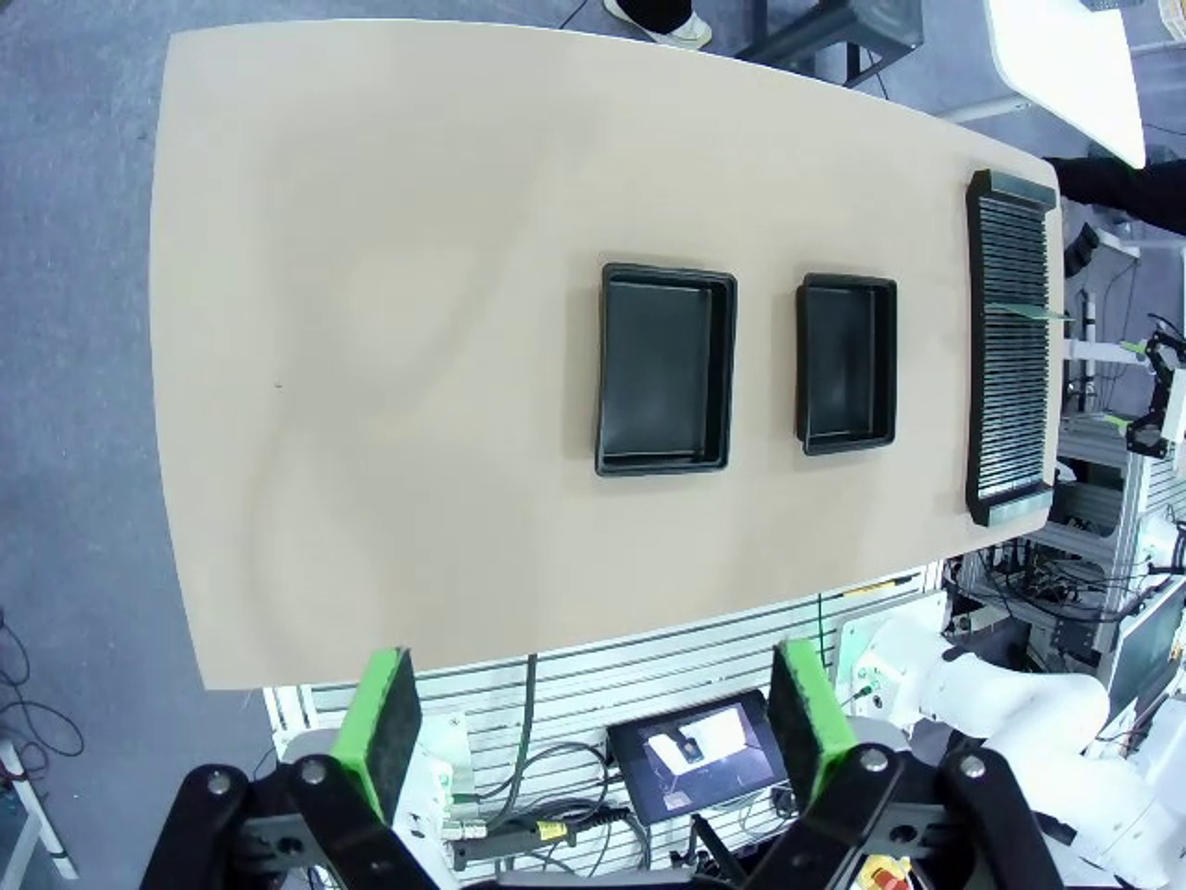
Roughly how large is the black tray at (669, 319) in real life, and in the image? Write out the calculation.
True size ≈ 18.7 cm
Edge pixels: (662, 472), (670, 270)
Apparent size = √((670 − 662)² + (472 − 270)²) = 202 px
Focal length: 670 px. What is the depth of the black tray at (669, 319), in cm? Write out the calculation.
Distance from the camera = focal length × true size / apparent size = 670 × 18.7 / 202 = 62.0 cm
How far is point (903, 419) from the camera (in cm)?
76.3
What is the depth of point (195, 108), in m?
0.437
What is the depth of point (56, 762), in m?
1.200
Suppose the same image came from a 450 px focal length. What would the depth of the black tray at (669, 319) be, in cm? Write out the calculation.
Distance from the camera = focal length × true size / apparent size = 450 × 18.7 / 202 = 41.7 cm
